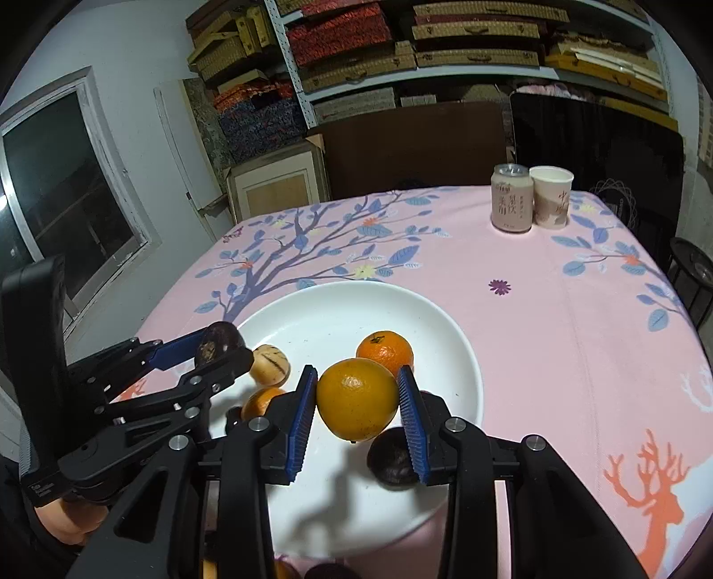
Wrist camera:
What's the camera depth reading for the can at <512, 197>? Around 12 inches.
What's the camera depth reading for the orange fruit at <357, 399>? Around 4 inches.
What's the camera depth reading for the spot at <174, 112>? Around 38 inches.
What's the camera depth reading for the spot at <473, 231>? Around 15 inches.
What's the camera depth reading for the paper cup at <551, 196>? Around 12 inches.
